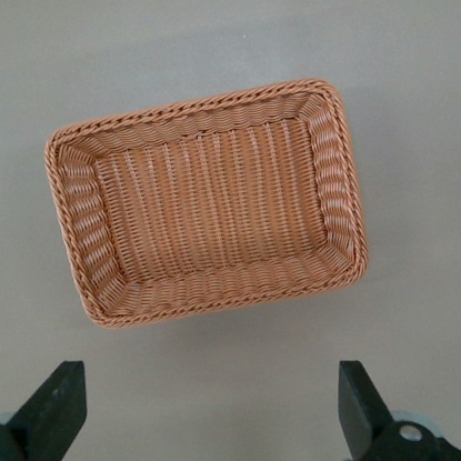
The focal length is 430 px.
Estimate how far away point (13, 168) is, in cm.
54.4
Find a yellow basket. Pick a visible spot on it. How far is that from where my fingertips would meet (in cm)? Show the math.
Where the fingertips would meet: at (213, 370), depth ≈ 16.4 cm
Yellow basket: at (218, 202), depth ≈ 54.4 cm
Forward = object depth - fingertip depth = 54.4 - 16.4 = 38.0 cm
Right of the fingertips ≈ -1.7 cm
Down from the fingertips ≈ -6.9 cm
Straight-line distance = √(forward² + right² + down²) = √(38.0² + (-1.7)² + (-6.9)²) = 38.7 cm
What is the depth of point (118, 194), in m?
0.542
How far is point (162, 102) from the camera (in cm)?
53.4
